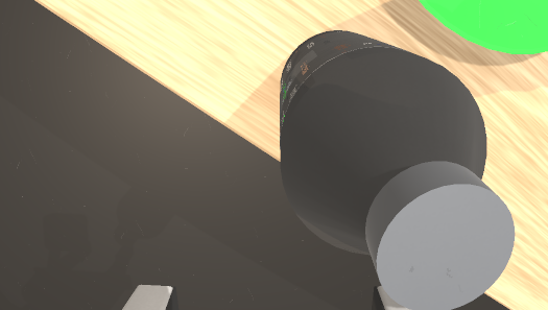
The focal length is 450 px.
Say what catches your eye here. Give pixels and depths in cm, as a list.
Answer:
- bottle (378, 137): 10.7 cm

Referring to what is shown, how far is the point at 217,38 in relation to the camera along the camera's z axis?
0.819 feet

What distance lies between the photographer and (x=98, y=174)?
0.941 meters

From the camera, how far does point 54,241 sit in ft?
3.278

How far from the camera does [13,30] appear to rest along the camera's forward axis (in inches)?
33.07

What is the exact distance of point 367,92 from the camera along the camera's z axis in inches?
4.61

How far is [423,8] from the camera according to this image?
0.794ft
